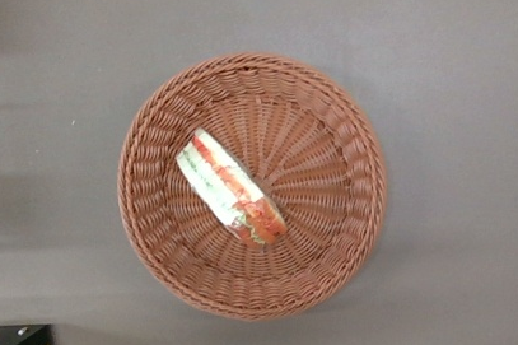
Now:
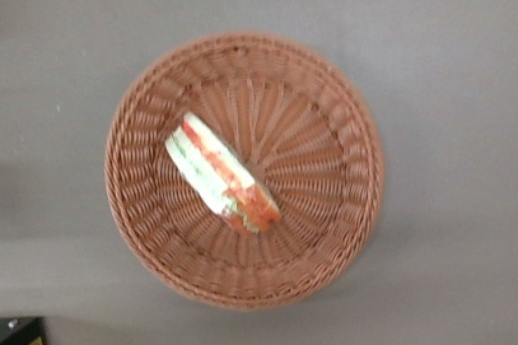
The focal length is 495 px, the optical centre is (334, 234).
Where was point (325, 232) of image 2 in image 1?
[329, 245]
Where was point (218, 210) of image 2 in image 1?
[228, 222]
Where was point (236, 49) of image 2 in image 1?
[246, 68]
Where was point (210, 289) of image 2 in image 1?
[216, 299]
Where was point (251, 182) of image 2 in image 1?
[260, 196]
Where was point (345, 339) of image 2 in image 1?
out of view
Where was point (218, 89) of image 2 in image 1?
[228, 107]
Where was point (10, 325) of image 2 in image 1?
[20, 332]
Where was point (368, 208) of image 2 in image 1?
[371, 222]
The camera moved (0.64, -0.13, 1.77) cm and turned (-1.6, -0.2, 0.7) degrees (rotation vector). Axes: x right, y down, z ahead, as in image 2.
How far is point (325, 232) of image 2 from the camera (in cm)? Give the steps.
Match in image 1: (329, 245)
Lens distortion: small
Without the rotation = (329, 245) rotated by (1.6, 0.2, -0.7) degrees = (331, 231)
Shift in x = 331 - 325 = 6 px, too small to triangulate
Estimated depth ≈ 57.5 cm
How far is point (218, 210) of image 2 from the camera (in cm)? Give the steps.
Match in image 1: (228, 222)
Lens distortion: small
Without the rotation = (228, 222) rotated by (1.6, 0.2, -0.7) degrees = (229, 209)
Shift in x = 229 - 218 = 11 px
Pixels from centre = 229 - 334 = -105 px
Depth = (focal length × move right - pixels from centre × move ahead) / shift = (495 × 0.64 - (-105) × 1.77) / 11 = (316.8 - (-185.85)) / 11 = 502.65 / 11 = 45.7 cm
